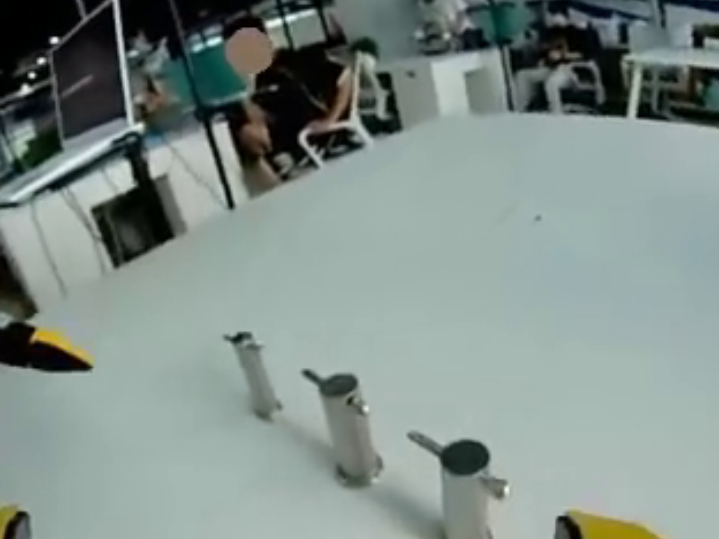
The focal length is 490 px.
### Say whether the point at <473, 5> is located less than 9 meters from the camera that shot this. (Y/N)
Y

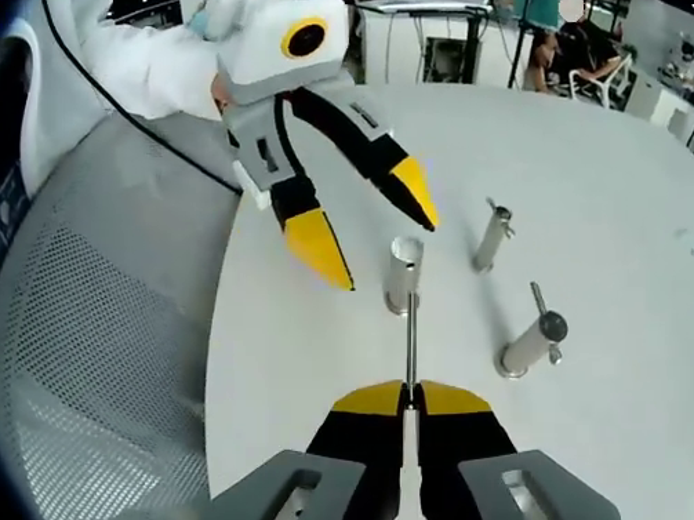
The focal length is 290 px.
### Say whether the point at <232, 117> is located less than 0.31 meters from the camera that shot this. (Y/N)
Y

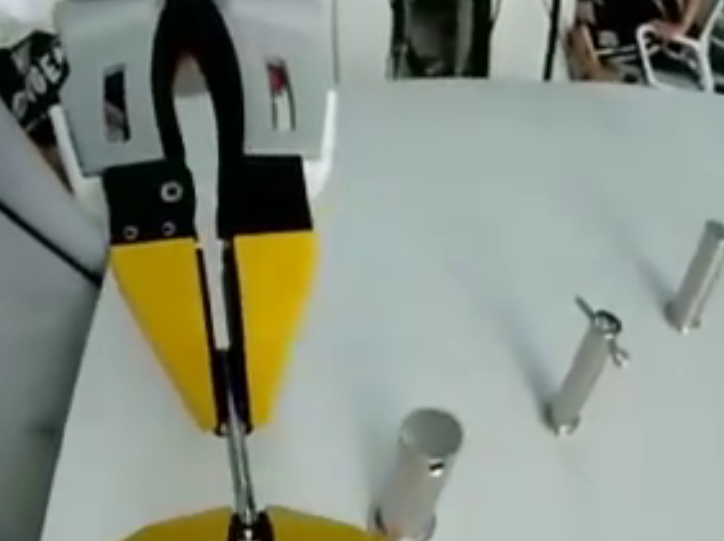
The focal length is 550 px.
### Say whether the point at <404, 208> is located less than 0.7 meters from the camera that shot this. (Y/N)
Y

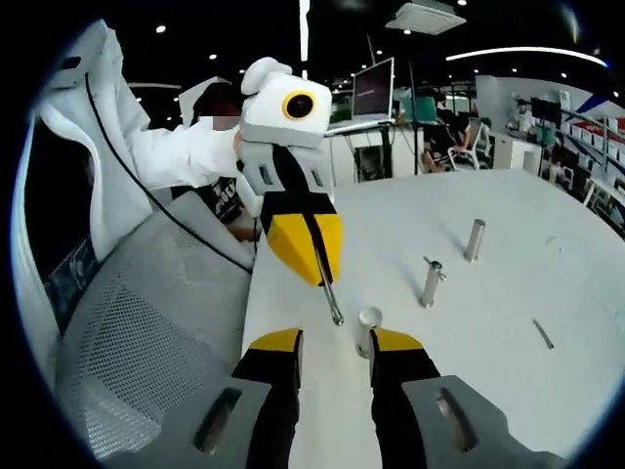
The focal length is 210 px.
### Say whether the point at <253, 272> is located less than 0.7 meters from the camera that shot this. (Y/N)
Y

